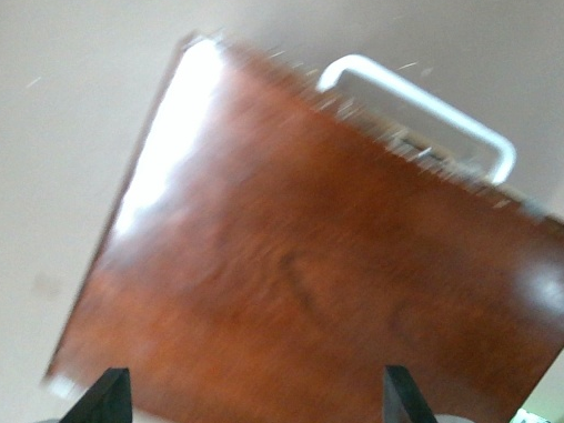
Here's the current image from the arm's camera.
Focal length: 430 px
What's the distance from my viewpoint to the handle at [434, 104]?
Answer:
18.9 inches
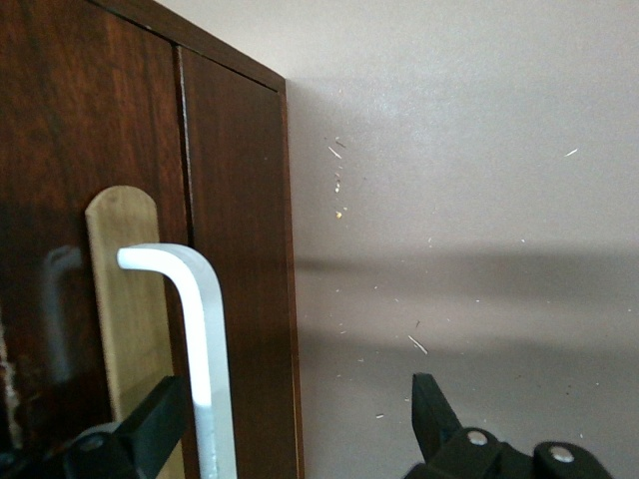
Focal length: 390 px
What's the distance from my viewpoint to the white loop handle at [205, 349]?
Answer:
4.9 inches
